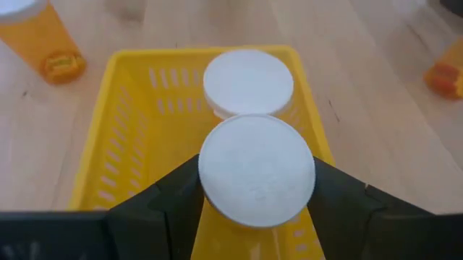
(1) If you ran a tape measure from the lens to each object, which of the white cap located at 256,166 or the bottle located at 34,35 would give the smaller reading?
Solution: the white cap
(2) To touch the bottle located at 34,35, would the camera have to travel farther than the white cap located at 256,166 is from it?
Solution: yes
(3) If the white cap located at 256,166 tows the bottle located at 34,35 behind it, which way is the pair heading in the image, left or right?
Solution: right
